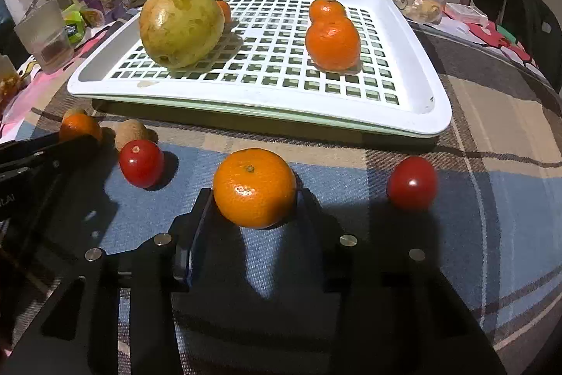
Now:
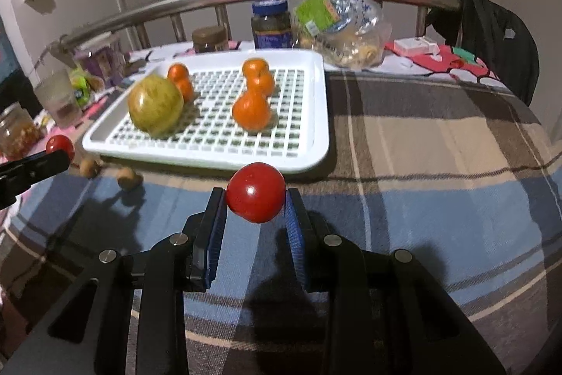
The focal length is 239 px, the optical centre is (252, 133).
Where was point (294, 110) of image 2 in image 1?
[376, 53]
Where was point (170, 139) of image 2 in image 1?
[203, 76]
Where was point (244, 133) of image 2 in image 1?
[319, 74]
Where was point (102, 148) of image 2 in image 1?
[97, 91]
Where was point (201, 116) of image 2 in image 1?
[247, 47]
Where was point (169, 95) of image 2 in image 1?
[207, 10]
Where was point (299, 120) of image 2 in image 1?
[386, 66]
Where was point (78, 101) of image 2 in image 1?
[70, 38]
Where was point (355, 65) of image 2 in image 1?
[417, 18]
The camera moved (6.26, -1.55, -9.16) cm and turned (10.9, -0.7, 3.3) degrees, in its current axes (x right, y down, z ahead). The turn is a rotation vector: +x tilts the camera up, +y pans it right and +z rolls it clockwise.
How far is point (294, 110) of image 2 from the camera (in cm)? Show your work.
Same point in image 1: (376, 53)
Lens distortion: too large to triangulate
Estimated depth ≈ 29.4 cm
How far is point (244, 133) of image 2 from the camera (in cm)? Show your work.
Same point in image 1: (319, 74)
Lens distortion: small
Without the rotation = (319, 74) rotated by (-10.9, 0.7, -3.3) degrees = (318, 117)
Shift in x = 318 - 244 = 74 px
Pixels from centre = 318 - 252 = 66 px
Depth = (focal length × move right - pixels from centre × move ahead) / shift = (239 × 6.26 - 66 × (-9.16)) / 74 = (1496.14 - (-604.56)) / 74 = 2100.7 / 74 = 28.4 cm
